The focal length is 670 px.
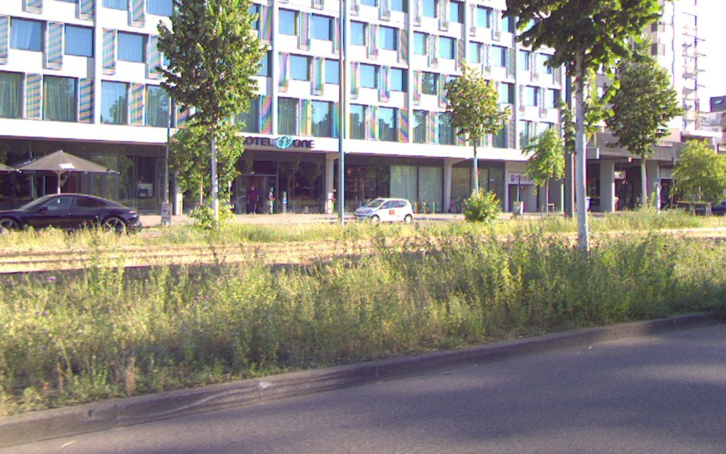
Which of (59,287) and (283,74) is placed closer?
(59,287)

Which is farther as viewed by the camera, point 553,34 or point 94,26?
point 94,26

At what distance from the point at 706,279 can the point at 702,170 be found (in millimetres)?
58854

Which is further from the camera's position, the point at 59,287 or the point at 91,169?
the point at 91,169

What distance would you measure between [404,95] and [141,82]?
20.1m

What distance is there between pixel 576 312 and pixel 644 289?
3.97 feet

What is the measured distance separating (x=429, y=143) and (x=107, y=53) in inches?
973

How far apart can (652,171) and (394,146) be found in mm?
27575

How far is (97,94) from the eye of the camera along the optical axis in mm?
35388

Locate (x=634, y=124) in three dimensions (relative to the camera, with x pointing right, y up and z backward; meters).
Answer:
(11.23, 4.18, -29.45)

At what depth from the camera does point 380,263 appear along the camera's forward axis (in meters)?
8.82

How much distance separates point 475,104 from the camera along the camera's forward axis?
80.0 feet

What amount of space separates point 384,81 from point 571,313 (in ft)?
139

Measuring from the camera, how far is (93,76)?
3508cm

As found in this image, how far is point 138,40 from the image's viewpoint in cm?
3672

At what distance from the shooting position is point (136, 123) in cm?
3667

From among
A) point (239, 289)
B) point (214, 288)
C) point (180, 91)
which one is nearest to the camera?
point (239, 289)

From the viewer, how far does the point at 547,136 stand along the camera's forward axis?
48001mm

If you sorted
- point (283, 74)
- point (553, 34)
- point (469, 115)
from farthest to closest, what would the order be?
point (283, 74) > point (469, 115) > point (553, 34)

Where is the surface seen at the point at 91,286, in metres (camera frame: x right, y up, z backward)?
(-3.09, -0.66, -7.32)

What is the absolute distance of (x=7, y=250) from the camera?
12307mm

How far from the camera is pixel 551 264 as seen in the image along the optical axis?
7.94m

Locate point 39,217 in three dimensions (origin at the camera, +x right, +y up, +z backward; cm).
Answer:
(-888, 23, -1740)
